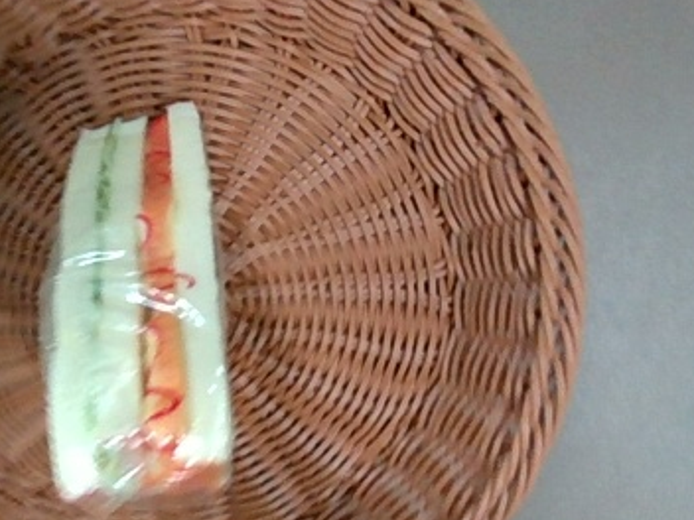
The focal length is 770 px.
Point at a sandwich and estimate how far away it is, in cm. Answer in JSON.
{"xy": [137, 310], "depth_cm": 23.8}
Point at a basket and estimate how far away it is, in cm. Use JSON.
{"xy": [448, 152], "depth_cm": 28.5}
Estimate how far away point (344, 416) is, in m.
0.321
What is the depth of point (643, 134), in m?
0.301
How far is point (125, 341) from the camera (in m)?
0.236
